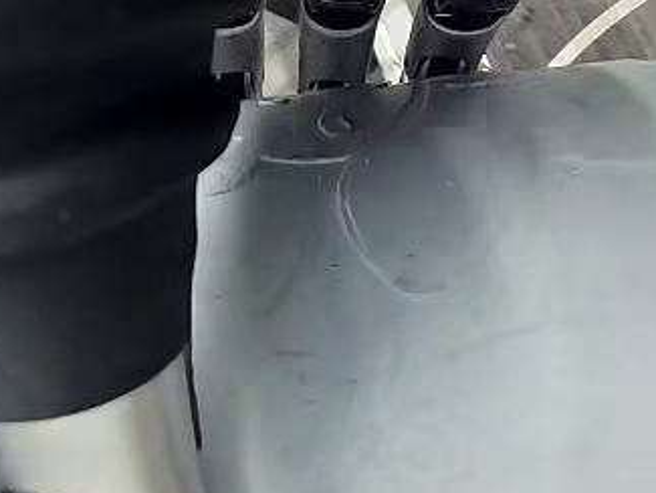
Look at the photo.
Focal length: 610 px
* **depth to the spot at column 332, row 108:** 104 millimeters
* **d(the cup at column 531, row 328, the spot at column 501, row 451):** 20 millimeters
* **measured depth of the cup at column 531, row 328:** 101 millimeters
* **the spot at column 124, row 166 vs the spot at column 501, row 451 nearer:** the spot at column 124, row 166
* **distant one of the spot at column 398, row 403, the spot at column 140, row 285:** the spot at column 398, row 403
